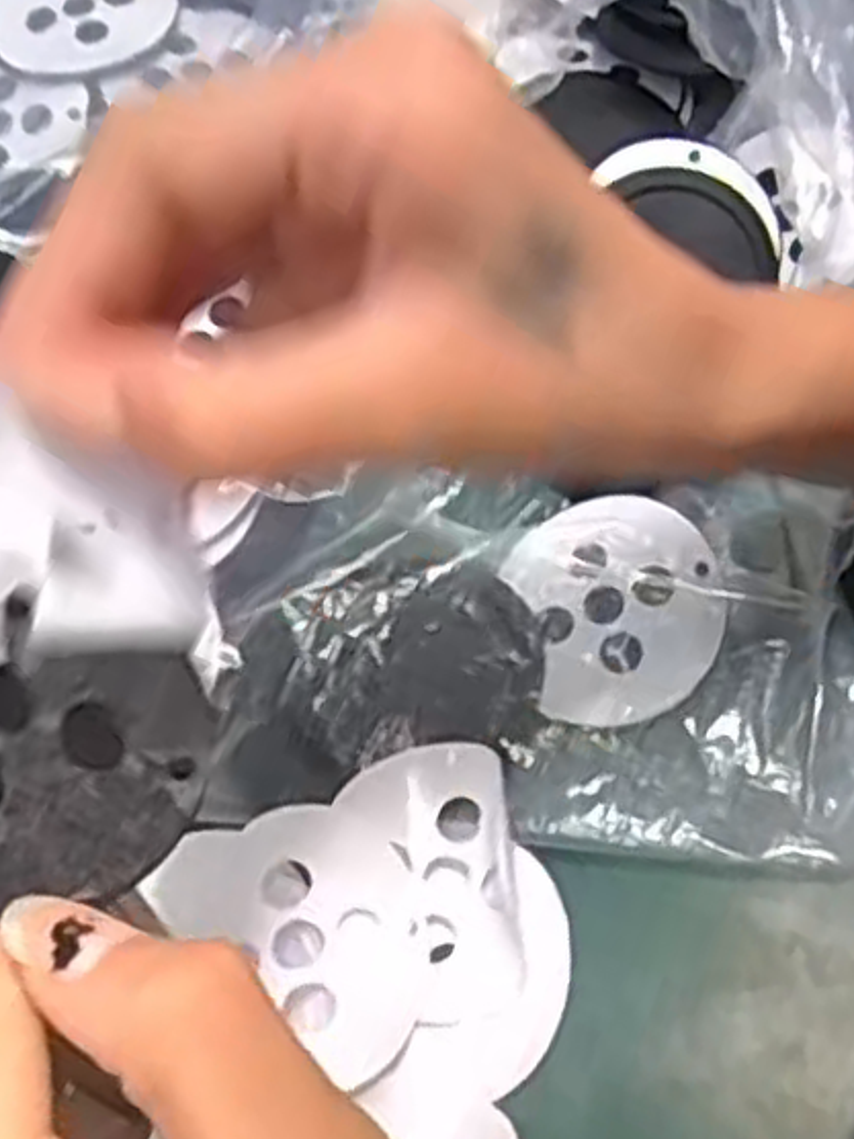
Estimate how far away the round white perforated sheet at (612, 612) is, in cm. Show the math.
Opposite edges: (584, 500), (651, 722)
Real size ≈ 5.8 cm
Size in the image = √((651 - 584)² + (722 - 500)²) = 232 px
Focal length ≈ 1280 px
Distance from the camera = focal length × real size / size in the image = 1280 × 5.8 / 232 = 32.0 cm
